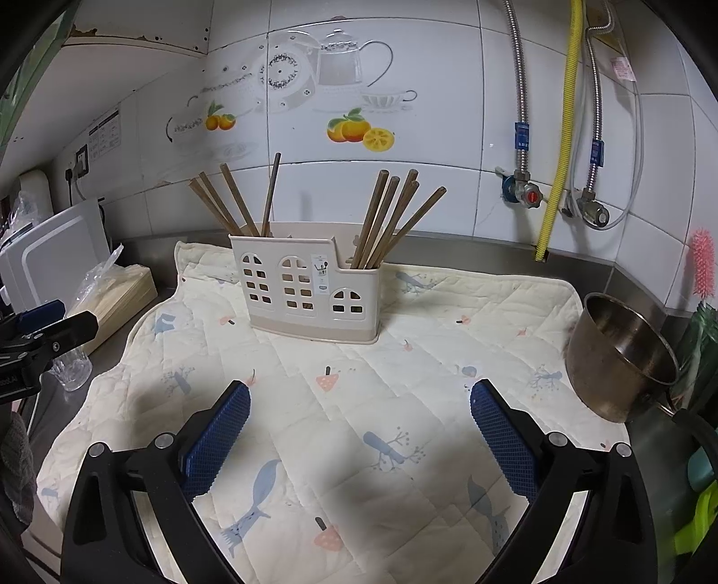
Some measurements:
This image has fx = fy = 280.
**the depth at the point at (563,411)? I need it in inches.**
9.6 inches

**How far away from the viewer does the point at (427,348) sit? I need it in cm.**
35.6 centimeters

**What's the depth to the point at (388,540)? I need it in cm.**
15.6 centimeters

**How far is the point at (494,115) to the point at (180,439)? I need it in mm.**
472 millimeters

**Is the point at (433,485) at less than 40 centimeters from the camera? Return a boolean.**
True

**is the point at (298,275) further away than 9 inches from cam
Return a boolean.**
True

